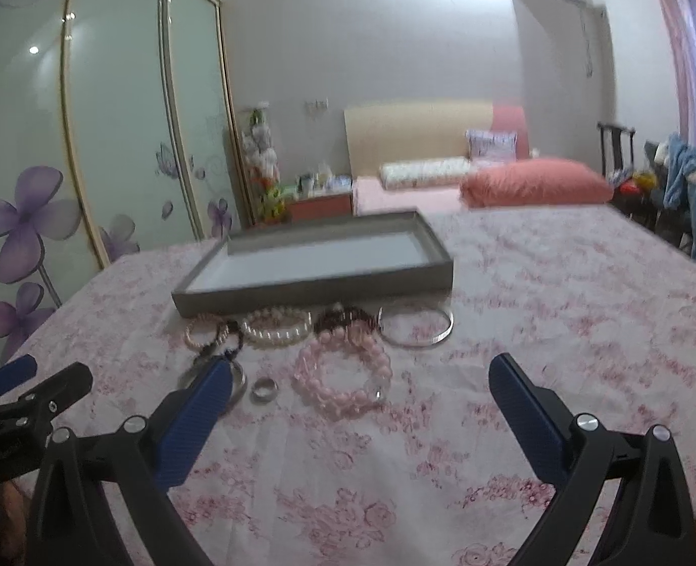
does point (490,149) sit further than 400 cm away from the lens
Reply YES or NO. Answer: NO.
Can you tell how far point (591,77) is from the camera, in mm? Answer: 1741 mm.
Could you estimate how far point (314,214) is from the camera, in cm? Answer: 214.9 cm.
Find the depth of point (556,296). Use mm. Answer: 278 mm.
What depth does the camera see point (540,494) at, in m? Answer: 0.119 m.
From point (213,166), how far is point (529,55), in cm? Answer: 269.4 cm.
